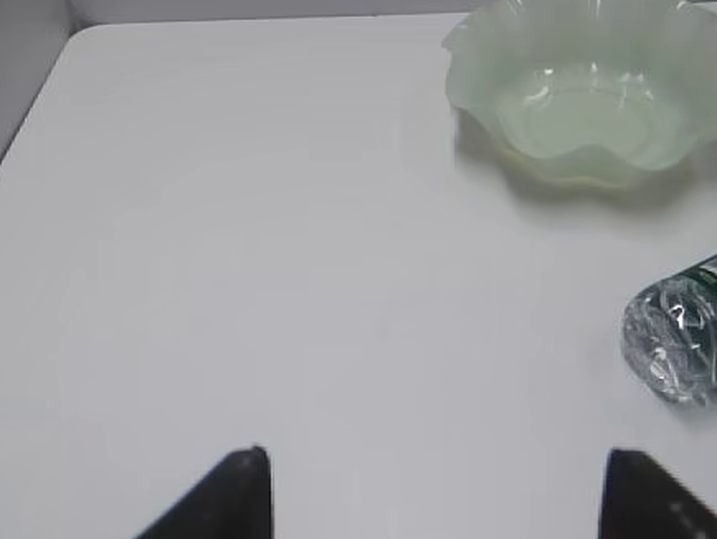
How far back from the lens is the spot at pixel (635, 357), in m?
Roughly 0.424 metres.
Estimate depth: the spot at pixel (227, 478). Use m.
Roughly 0.106 metres.
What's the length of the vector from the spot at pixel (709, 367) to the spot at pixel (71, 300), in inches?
Roughly 14.1 inches.
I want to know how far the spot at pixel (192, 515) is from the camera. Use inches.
Roughly 3.8 inches.
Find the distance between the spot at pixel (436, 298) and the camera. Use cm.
Roughly 47.5 centimetres.
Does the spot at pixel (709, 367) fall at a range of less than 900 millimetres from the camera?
Yes.
